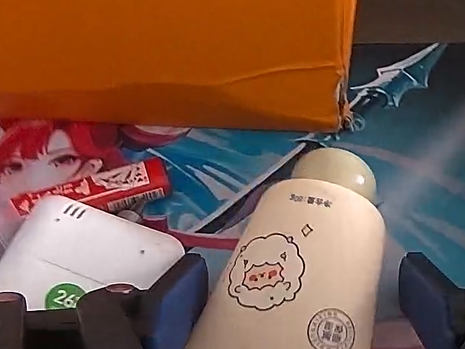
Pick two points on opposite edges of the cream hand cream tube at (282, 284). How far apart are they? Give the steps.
True span ≈ 3.8 cm
Endpoints: (220, 276), (377, 297)
Span in the image = √((377 - 220)² + (297 - 276)²) = 158 px
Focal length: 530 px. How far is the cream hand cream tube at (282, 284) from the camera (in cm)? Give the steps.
Depth = focal length × true span / span in the image = 530 × 3.8 / 158 = 12.7 cm
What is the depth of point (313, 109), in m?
0.218
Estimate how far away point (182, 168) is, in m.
0.213
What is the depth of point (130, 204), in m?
0.194
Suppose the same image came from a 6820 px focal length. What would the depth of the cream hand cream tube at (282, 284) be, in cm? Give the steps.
Depth = focal length × true span / span in the image = 6820 × 3.8 / 158 = 164.0 cm
